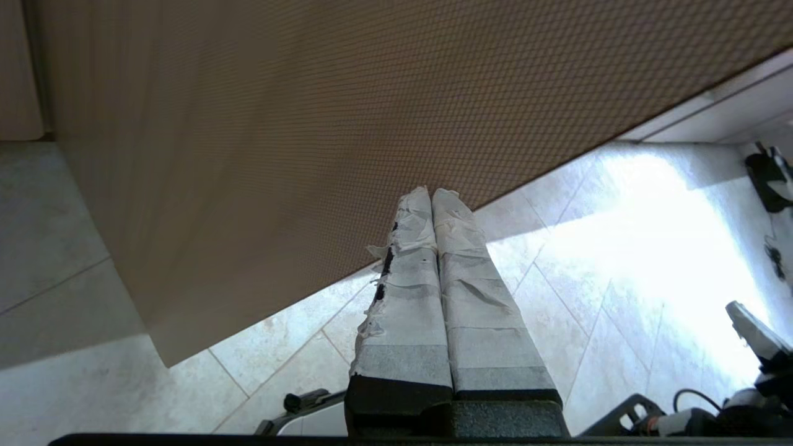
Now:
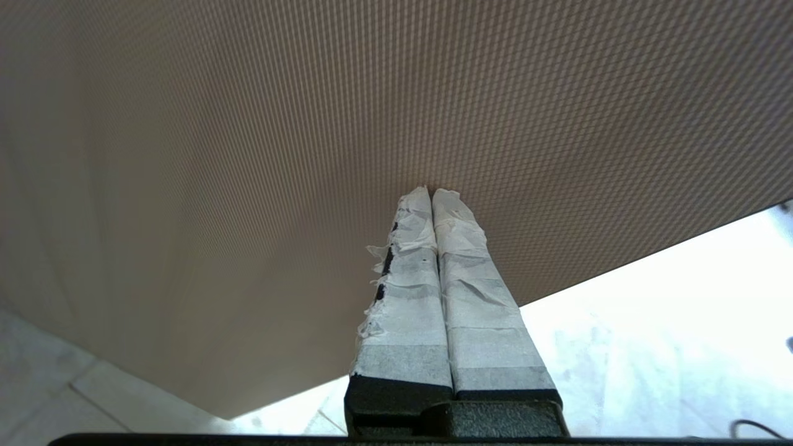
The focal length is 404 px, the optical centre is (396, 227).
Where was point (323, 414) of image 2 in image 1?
[328, 335]
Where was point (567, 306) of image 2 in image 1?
[558, 305]
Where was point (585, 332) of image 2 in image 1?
[570, 333]
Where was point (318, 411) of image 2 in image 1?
[324, 331]
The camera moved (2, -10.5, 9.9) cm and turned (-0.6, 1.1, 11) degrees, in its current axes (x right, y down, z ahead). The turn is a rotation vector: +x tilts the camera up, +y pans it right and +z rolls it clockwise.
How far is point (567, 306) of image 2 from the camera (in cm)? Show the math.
In image 1: (558, 305)
Lens distortion: small
With the camera's turn undone = (558, 305) rotated by (0.6, -1.1, -11) degrees = (560, 269)
Parallax in y = 269 - 306 = -37 px
Pixels from centre = 269 - 227 = 42 px
Depth = (focal length · move down - pixels from centre · move ahead) / parallax = (404 · (-10.5) - 42 · 9.9) / (-37) = (-4242 - 415.8) / (-37) = -4657.8 / (-37) = 125.9 cm
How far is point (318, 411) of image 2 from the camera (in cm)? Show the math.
In image 1: (324, 331)
Lens distortion: small
With the camera's turn undone = (324, 331) rotated by (0.6, -1.1, -11) degrees = (337, 339)
Parallax in y = 339 - 411 = -72 px
Pixels from centre = 339 - 227 = 112 px
Depth = (focal length · move down - pixels from centre · move ahead) / parallax = (404 · (-10.5) - 112 · 9.9) / (-72) = (-4242 - 1108.8) / (-72) = -5350.8 / (-72) = 74.3 cm
